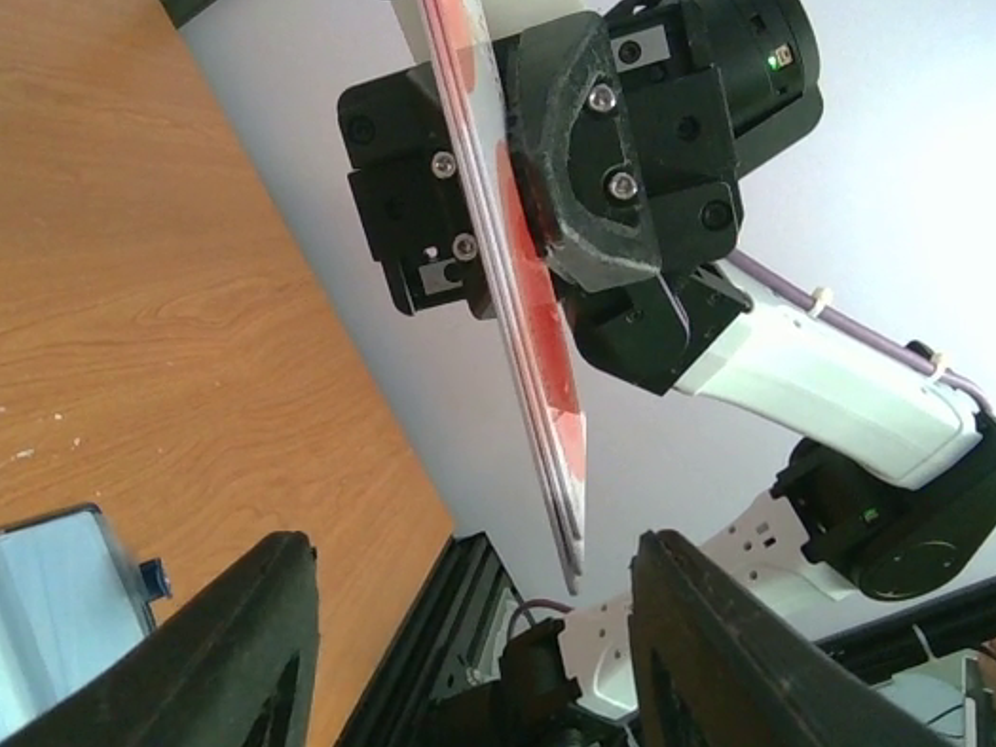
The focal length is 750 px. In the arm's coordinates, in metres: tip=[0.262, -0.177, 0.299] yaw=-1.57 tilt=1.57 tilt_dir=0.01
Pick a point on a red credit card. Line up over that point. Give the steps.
Red credit card: at (473, 124)
Where the gripper would land: (471, 577)
Error right in the picture ≈ -0.045 m
Error up in the picture ≈ 0.020 m
Picture right, in the arm's axes = (cos(yaw), sin(yaw)) = (cos(-1.57), sin(-1.57)) = (0.001, -1.000)
Picture up, in the arm's axes = (-sin(yaw), cos(yaw)) = (1.000, 0.001)
Move = error right × picture right + error up × picture up = -0.045 × (0.001, -1.000) + 0.020 × (1.000, 0.001) = (0.020, 0.045) m
Goal = tip + move = (0.262, -0.177) + (0.020, 0.045) = (0.282, -0.132) m
Distance to move = √(0.020² + 0.045²) = 0.049 m
Lined up before the move (within 0.02 m)? 0.049 ≥ 0.02, so no
